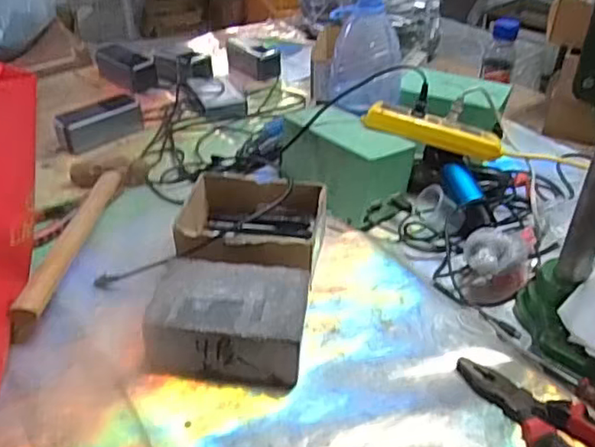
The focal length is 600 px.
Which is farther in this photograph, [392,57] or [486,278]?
[392,57]

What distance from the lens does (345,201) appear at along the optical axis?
0.77 m

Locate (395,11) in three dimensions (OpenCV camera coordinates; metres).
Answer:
(0.186, -0.401, 1.133)

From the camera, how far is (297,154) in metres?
0.81

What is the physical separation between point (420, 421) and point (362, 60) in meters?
0.49

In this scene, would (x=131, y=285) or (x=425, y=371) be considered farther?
(x=131, y=285)

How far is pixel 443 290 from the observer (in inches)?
27.30

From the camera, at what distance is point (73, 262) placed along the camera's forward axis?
714 mm

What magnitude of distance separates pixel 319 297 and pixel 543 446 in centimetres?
26.7

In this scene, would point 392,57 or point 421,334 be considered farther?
point 392,57

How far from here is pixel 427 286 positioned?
0.68 meters

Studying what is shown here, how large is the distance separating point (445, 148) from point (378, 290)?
0.24m

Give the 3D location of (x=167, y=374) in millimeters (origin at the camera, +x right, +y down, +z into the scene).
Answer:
(-125, 144, 573)

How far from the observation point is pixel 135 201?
82.6 centimetres

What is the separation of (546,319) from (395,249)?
203 mm

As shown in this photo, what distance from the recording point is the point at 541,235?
76.0cm

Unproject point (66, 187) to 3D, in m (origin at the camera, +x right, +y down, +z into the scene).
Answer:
(-0.328, -0.052, 0.854)

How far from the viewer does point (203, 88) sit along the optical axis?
1.08 m

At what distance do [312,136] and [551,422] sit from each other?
43.9cm

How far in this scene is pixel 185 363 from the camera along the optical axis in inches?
22.20

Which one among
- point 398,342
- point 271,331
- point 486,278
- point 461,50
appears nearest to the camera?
point 271,331

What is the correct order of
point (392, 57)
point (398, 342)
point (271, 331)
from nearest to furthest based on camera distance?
point (271, 331)
point (398, 342)
point (392, 57)

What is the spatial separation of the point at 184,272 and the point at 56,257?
16.4 cm
